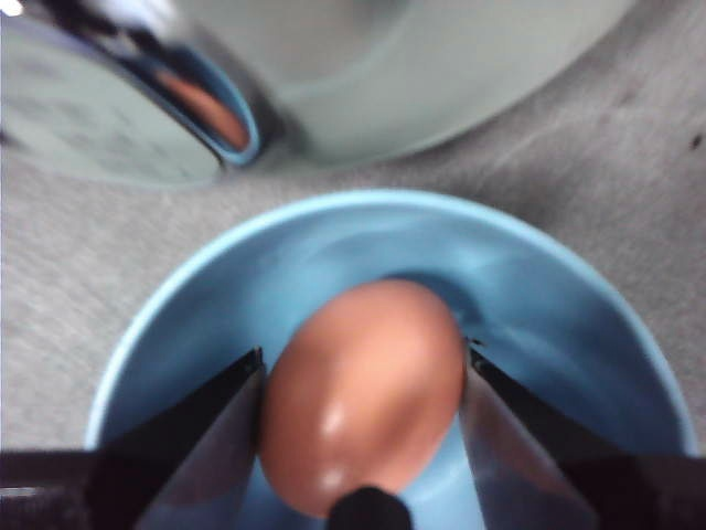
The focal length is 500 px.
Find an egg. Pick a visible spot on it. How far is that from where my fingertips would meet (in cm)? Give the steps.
Where the fingertips would meet: pixel (361, 359), depth ≈ 13.4 cm
Egg: pixel (362, 387), depth ≈ 10.2 cm
Forward = object depth − fingertip depth = 10.2 − 13.4 = -3.2 cm
Right of the fingertips ≈ 0.0 cm
Down from the fingertips ≈ -0.1 cm
Straight-line distance = √(forward² + right² + down²) = √((-3.2)² + 0.0² + (-0.1)²) = 3.2 cm
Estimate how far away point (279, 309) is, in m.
0.13
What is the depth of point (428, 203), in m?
0.10
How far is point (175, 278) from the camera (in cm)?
10.3
